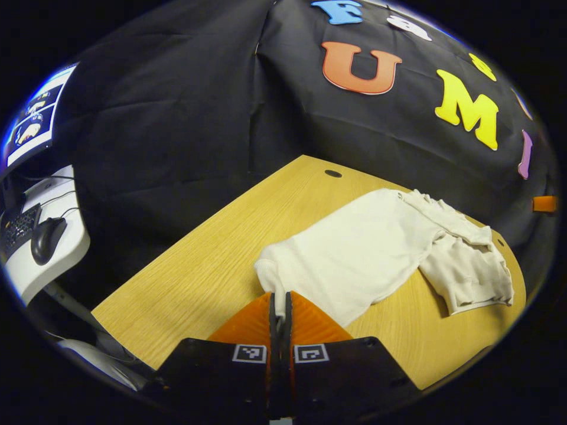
Q: How far is the surface at (x=357, y=278) from me, looking through this camera? Tell me briefly.
A: It's 0.182m away.
Q: Of the surface at (x=152, y=303) and the surface at (x=327, y=326), which is a longer way from the camera? Tell me briefly.
A: The surface at (x=152, y=303) lies farther out.
Q: What is the true 3D distance from the surface at (x=152, y=303) to the surface at (x=163, y=128)? Tell me briefly.
A: Straight line: 0.595m.
Q: how far the surface at (x=273, y=298) from the surface at (x=132, y=265)
Tell me briefly.
A: Roughly 0.815m in a straight line.
Q: Can you see whether the surface at (x=163, y=128) or the surface at (x=273, y=298) is farther from the camera? Tell me briefly.
A: Farther: the surface at (x=163, y=128)
Q: Work out whether the surface at (x=362, y=328) or the surface at (x=132, y=265) is the more distant one. Tell me briefly.
A: It would be the surface at (x=132, y=265).
